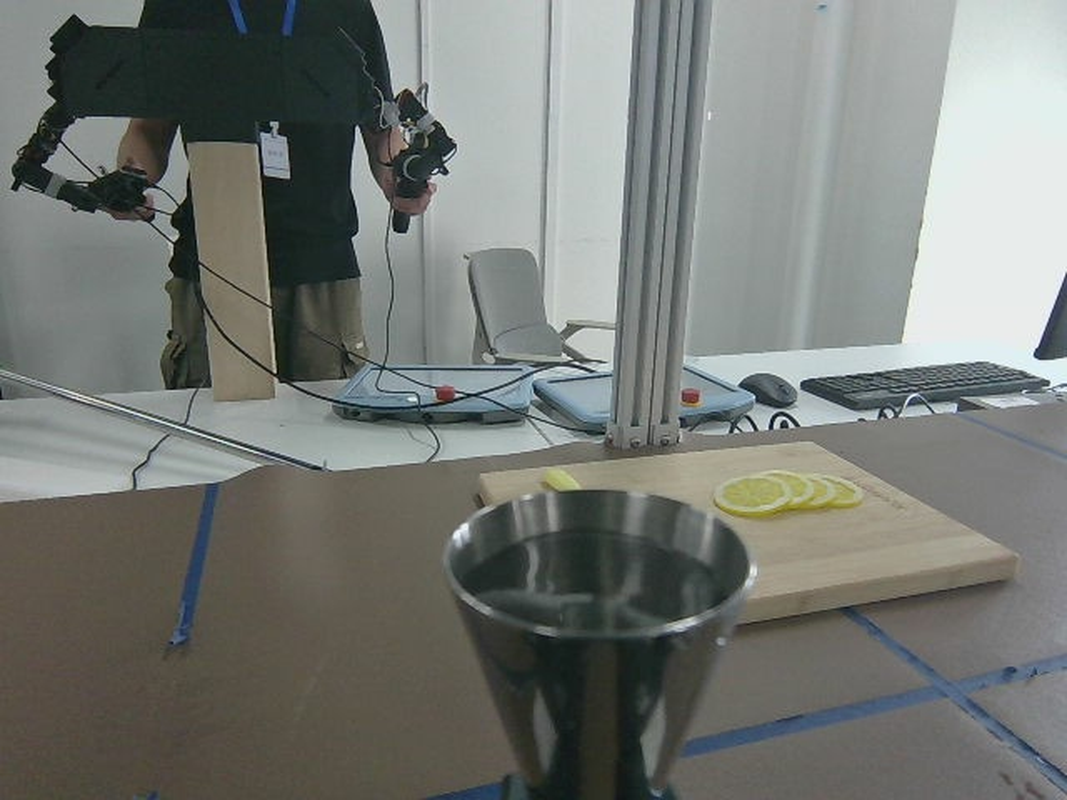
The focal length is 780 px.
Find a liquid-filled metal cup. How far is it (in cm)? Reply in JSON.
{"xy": [599, 619], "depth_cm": 19.1}
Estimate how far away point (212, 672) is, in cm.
42.3
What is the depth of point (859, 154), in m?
2.457
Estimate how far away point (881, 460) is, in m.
0.745
